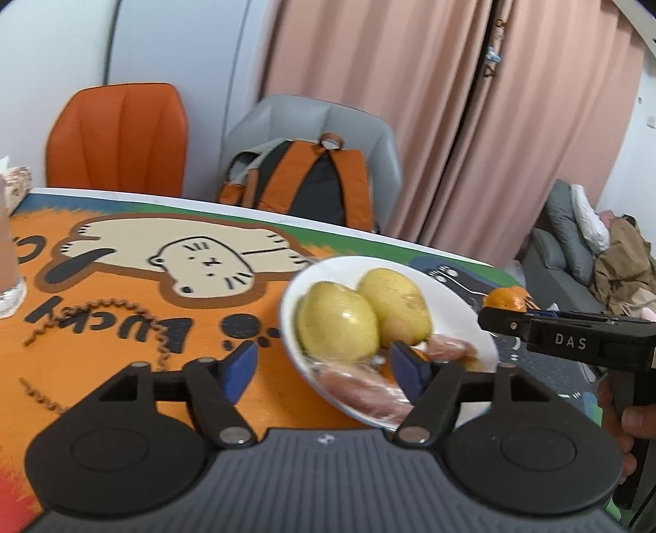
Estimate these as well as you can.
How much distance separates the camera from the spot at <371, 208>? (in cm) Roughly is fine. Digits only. 69
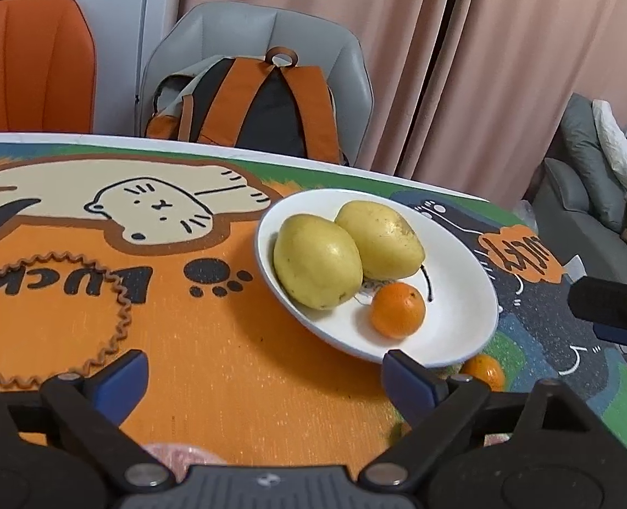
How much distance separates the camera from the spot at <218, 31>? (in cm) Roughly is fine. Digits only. 75
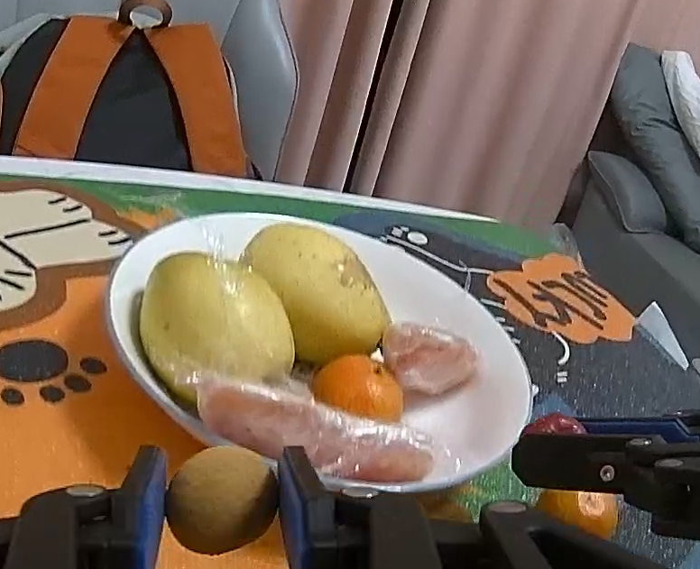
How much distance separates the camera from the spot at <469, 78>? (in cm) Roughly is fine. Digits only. 175
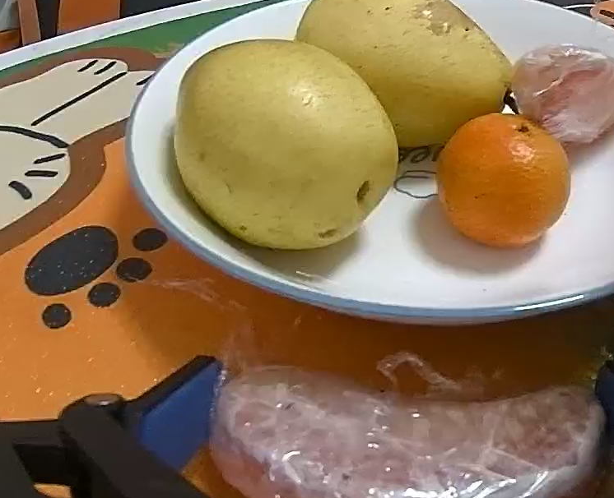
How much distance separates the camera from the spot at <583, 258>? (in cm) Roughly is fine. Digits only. 17
